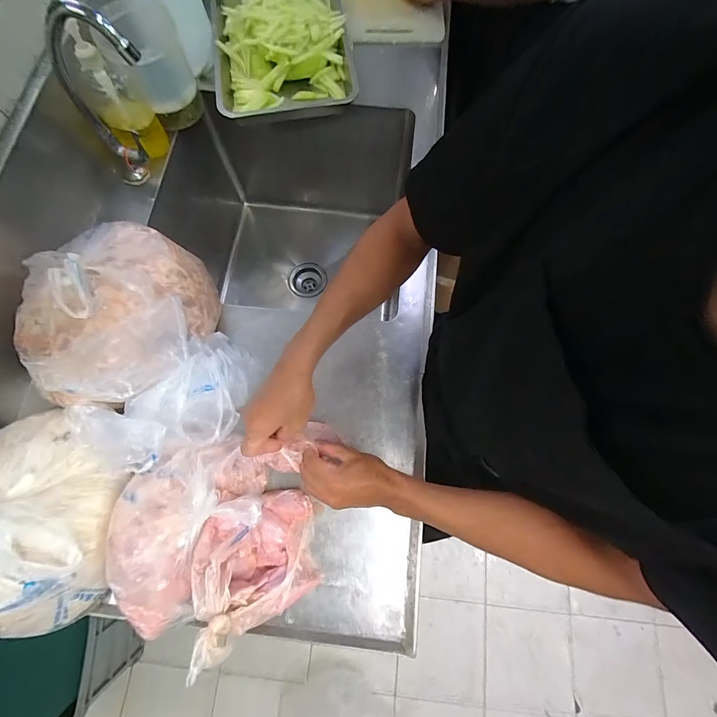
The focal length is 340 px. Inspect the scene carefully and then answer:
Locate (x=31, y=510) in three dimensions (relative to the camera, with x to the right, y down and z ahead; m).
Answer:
(-0.404, 0.188, 0.415)

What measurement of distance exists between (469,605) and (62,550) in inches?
49.41

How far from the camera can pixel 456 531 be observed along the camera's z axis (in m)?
0.386

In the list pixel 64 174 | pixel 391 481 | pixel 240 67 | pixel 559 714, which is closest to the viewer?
pixel 391 481

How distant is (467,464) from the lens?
498 mm

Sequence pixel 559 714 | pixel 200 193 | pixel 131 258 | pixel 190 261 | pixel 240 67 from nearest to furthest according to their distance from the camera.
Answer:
1. pixel 131 258
2. pixel 190 261
3. pixel 240 67
4. pixel 200 193
5. pixel 559 714

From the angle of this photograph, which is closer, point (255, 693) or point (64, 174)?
point (64, 174)

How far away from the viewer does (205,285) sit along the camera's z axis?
57.8 centimetres

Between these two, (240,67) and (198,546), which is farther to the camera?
(240,67)

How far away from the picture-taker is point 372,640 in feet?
1.550

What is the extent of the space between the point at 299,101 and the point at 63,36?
1.279 feet

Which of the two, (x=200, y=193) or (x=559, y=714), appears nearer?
(x=200, y=193)

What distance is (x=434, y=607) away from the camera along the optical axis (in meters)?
1.172

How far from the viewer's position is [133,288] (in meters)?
0.486

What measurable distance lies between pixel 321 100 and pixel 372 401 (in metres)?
0.653

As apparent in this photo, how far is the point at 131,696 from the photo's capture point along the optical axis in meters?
1.142

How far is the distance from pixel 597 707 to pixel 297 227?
1.912 metres

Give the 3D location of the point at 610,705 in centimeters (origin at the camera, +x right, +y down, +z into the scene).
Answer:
(87.3, 119.9, 116.1)

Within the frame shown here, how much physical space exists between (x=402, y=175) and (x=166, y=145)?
556 millimetres

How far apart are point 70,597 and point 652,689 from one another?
181.6 centimetres

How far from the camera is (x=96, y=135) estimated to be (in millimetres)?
605

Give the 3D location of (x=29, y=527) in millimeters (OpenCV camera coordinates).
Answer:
(-400, 205, 408)

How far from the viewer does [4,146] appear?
51.1 centimetres
